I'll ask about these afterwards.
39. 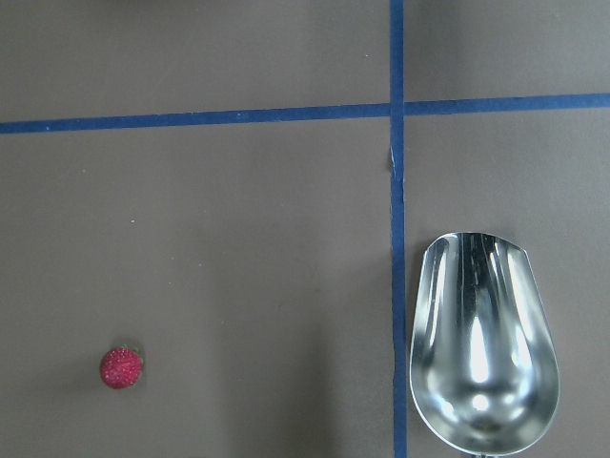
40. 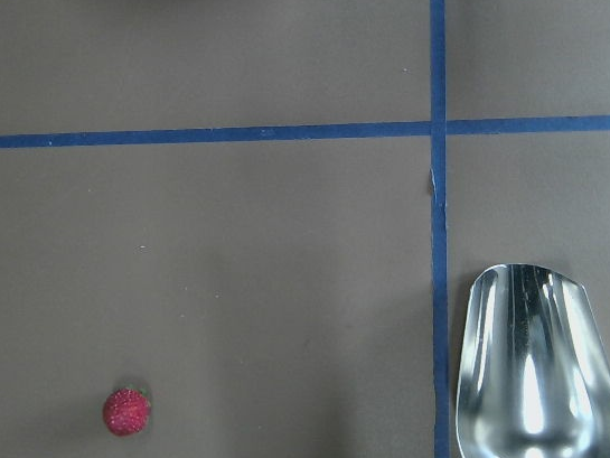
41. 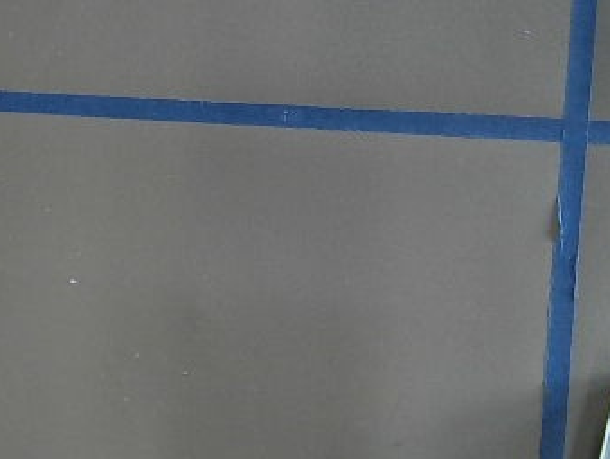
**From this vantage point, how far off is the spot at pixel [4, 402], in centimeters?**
37.4 cm

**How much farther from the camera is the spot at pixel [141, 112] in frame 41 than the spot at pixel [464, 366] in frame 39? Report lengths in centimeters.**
6.0 cm

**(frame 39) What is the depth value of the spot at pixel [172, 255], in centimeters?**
35.9 cm

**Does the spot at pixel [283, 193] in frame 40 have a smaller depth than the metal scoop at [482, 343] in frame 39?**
no

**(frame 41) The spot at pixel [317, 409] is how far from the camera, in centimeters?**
36.0 cm

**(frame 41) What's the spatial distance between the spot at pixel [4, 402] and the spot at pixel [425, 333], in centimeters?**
19.3 cm

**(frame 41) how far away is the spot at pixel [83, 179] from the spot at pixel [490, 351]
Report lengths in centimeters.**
19.6 cm

